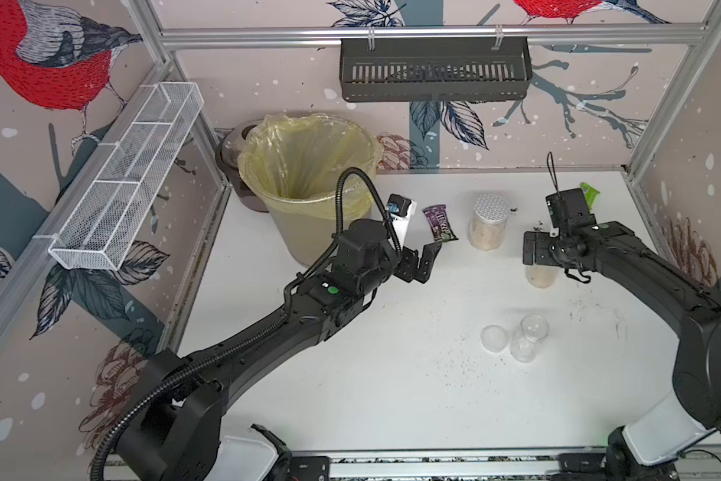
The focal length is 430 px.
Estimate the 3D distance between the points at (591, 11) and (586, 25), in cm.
2.9
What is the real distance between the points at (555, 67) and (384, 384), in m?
0.82
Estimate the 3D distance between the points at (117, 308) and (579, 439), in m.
0.92
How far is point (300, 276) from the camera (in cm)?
64.3
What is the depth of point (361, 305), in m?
0.64
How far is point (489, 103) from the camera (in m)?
1.13
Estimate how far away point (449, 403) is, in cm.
83.9
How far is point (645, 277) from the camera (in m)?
0.56
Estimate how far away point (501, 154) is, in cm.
123.6
